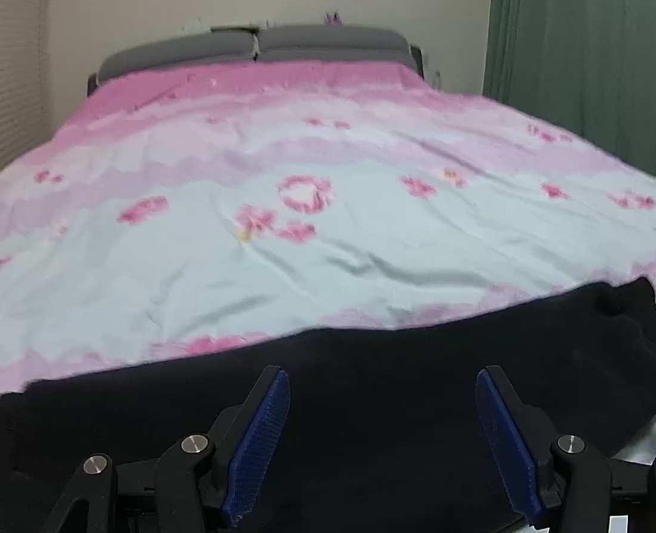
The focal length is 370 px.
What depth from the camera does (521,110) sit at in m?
1.838

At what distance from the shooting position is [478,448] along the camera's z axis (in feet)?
0.570

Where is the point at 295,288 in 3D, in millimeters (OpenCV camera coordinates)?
(-29, 19, 323)

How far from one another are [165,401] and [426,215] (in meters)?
0.322

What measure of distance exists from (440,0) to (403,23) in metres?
0.325

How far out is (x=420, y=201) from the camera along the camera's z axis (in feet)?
1.372

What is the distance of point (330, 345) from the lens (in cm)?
23.7

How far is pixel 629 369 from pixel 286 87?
1.375 metres

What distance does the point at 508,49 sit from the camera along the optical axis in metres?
1.808

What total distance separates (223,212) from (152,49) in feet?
5.930

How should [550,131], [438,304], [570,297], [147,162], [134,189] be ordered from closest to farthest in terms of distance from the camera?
[570,297] → [438,304] → [134,189] → [147,162] → [550,131]

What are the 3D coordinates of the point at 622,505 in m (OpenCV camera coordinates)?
(0.065, 0.055, 0.050)

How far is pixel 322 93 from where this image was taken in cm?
107.4

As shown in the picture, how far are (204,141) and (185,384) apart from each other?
1.783 ft

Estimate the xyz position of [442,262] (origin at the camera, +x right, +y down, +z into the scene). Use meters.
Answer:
(0.109, -0.004, 0.341)

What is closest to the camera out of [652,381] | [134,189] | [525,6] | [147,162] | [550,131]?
[652,381]

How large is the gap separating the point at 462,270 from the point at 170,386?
0.881 feet

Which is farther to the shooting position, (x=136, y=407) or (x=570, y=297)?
(x=570, y=297)

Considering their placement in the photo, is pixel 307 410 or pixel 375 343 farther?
pixel 375 343

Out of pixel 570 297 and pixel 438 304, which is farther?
pixel 438 304

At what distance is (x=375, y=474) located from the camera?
0.166 meters

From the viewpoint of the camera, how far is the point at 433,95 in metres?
1.177

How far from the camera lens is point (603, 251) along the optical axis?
365 millimetres
